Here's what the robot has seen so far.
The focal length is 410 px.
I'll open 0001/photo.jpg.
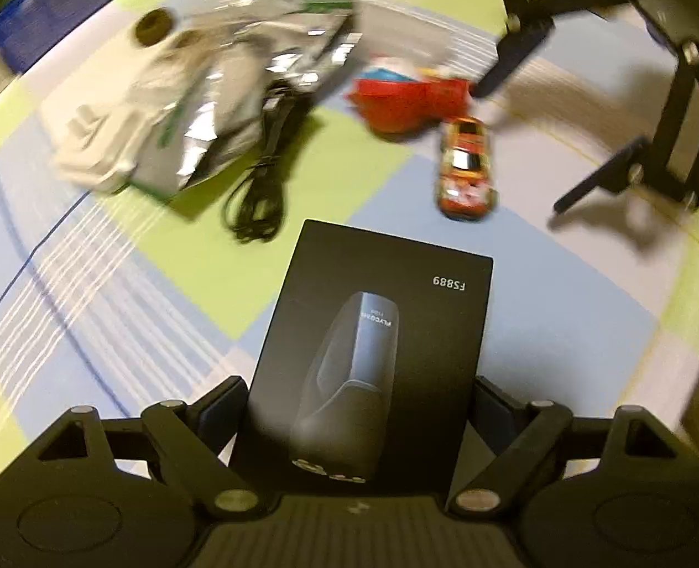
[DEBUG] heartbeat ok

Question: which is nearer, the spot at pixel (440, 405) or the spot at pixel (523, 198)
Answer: The spot at pixel (440, 405).

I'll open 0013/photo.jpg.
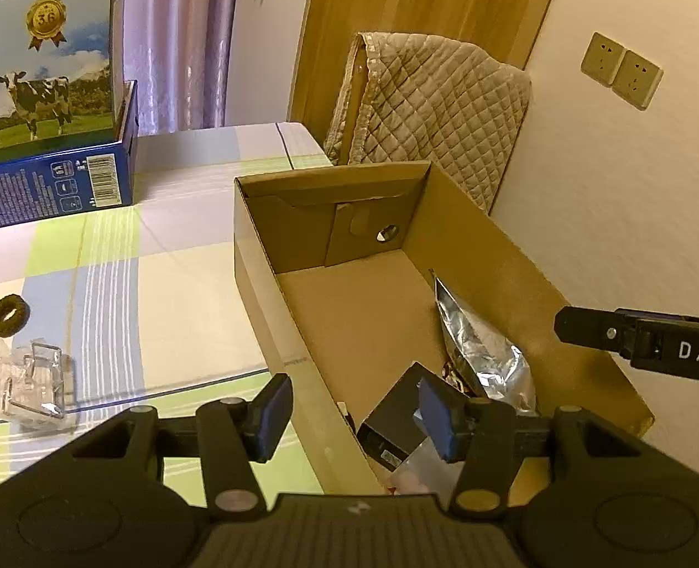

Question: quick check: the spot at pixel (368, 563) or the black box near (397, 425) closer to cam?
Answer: The spot at pixel (368, 563).

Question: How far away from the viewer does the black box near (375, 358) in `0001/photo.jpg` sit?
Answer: 5.5 in.

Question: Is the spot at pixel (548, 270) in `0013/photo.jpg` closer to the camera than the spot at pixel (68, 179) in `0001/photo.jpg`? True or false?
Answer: False.

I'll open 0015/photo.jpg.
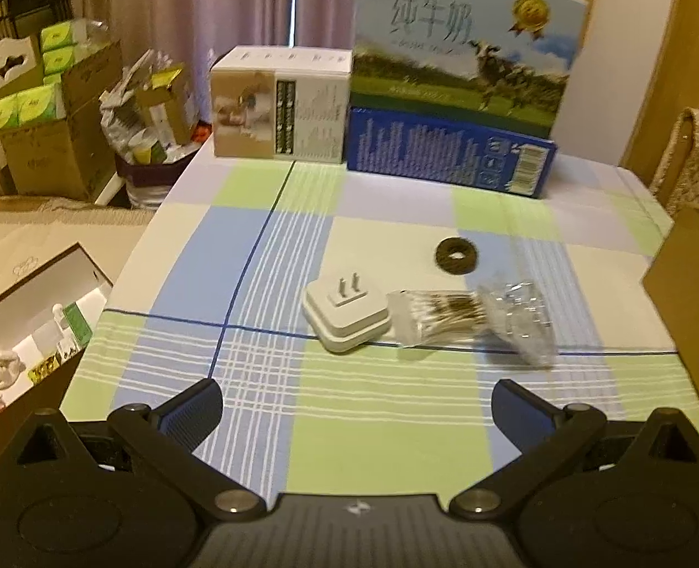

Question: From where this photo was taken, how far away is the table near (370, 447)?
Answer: 10.9 in.

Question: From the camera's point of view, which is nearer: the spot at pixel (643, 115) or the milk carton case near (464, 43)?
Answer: The milk carton case near (464, 43).

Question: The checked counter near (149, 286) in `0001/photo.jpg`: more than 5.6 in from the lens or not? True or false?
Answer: True.

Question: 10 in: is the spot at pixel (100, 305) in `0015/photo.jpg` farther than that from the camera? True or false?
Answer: True.

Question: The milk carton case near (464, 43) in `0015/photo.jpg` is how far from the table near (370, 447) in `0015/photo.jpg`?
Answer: 17.1 in.

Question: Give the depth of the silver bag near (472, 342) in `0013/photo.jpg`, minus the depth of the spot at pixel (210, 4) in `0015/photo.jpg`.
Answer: -33.5 in.

